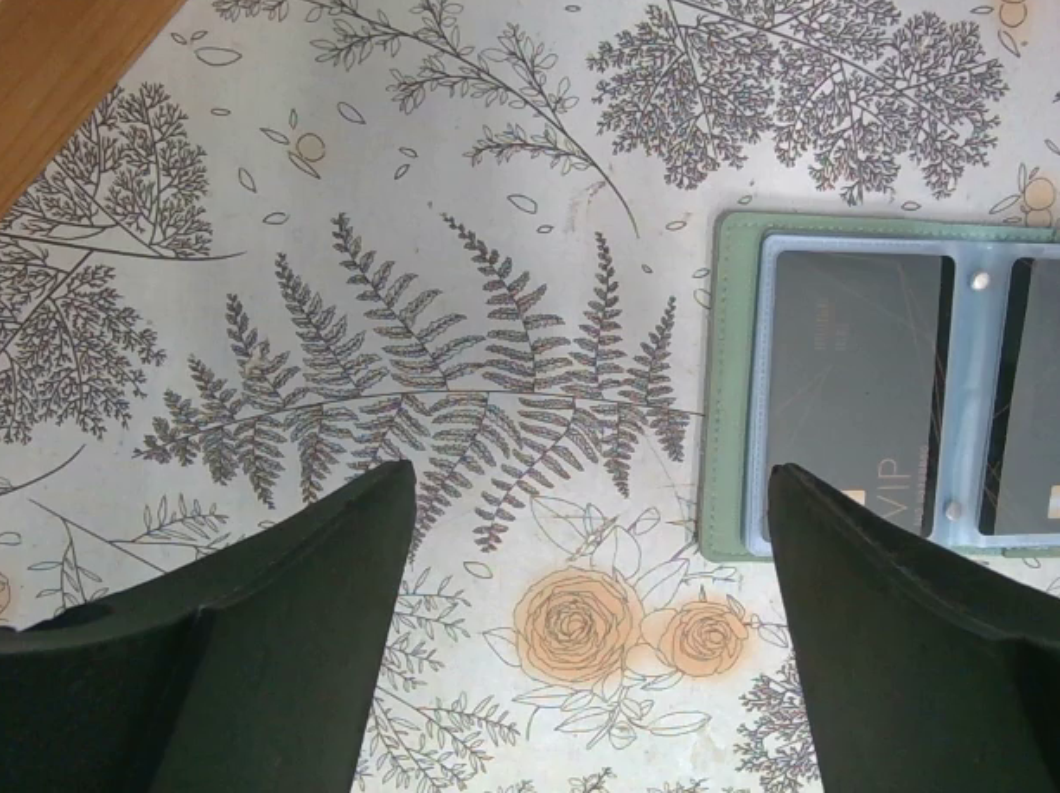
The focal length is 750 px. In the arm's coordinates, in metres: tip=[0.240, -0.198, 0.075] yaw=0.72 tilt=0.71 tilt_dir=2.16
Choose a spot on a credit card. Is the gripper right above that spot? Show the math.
Credit card: at (862, 304)
Where the gripper would land: (569, 410)
Offset right in the picture ≈ 0.083 m
Offset up in the picture ≈ 0.031 m
Picture right, in the arm's axes = (cos(yaw), sin(yaw)) = (cos(0.72), sin(0.72)) = (0.752, 0.659)
Picture up, in the arm's axes = (-sin(yaw), cos(yaw)) = (-0.659, 0.752)
Move = offset right × picture right + offset up × picture up = 0.083 × (0.752, 0.659) + 0.031 × (-0.659, 0.752) = (0.042, 0.078) m
Target = tip + move = (0.240, -0.198) + (0.042, 0.078) = (0.282, -0.120) m
Distance to move = √(0.042² + 0.078²) = 0.089 m
Lined up (within 0.02 m)? 0.089 ≥ 0.02, so no
